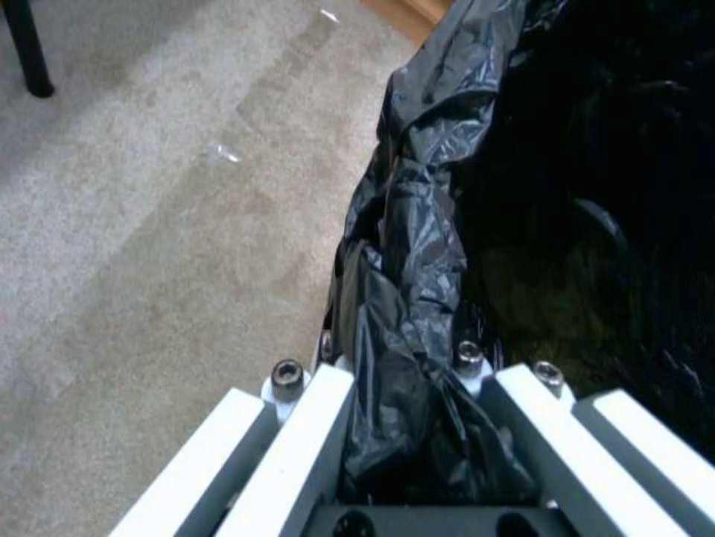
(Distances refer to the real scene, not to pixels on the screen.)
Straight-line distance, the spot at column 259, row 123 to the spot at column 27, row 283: 33.8 cm.
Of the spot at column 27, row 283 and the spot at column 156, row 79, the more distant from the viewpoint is the spot at column 156, row 79.
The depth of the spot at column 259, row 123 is 58.6 cm.
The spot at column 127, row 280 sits 40.9 cm from the camera.
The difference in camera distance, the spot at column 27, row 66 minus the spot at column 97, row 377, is 7.9 cm.
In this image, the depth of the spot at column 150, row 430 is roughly 36.0 cm.
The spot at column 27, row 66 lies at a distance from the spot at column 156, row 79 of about 14.7 cm.
